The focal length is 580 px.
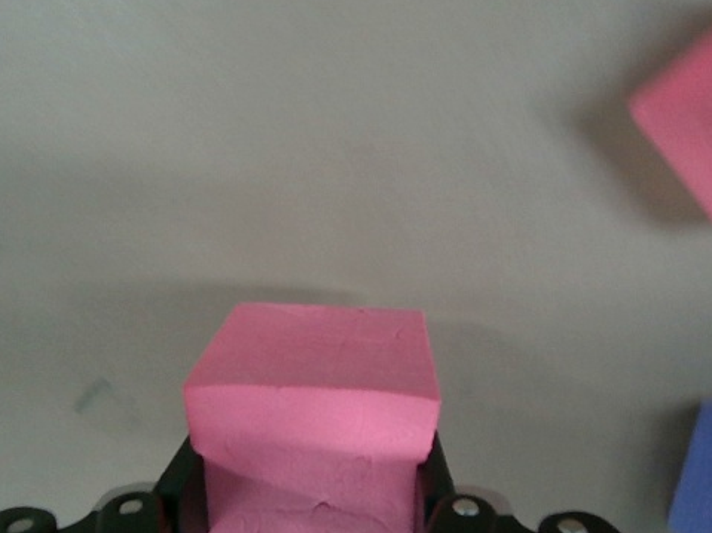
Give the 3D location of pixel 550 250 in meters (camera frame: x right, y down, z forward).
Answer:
(0.077, -0.007, 0.228)

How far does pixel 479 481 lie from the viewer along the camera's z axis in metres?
0.248

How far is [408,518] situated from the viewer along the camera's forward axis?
14.0 centimetres

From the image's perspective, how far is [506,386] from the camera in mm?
240

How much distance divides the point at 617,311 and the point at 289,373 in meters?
0.156

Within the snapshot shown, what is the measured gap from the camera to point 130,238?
0.227m

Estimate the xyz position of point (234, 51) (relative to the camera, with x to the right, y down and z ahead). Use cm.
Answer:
(-4.5, -8.0, 21.2)

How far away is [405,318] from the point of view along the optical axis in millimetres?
178

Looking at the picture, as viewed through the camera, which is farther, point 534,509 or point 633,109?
point 534,509

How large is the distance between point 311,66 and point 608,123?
0.115 meters

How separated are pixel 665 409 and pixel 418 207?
0.444 feet

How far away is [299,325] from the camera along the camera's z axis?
166 mm

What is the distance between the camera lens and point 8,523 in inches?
4.15

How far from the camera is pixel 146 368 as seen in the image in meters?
0.238

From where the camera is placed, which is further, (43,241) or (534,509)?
(534,509)

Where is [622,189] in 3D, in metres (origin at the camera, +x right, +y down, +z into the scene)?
(0.103, -0.030, 0.224)

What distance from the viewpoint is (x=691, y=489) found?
0.240 meters

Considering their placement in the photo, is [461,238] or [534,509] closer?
[461,238]

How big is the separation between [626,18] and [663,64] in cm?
2.2

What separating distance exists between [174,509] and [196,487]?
0.014 meters

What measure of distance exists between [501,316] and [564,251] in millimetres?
36
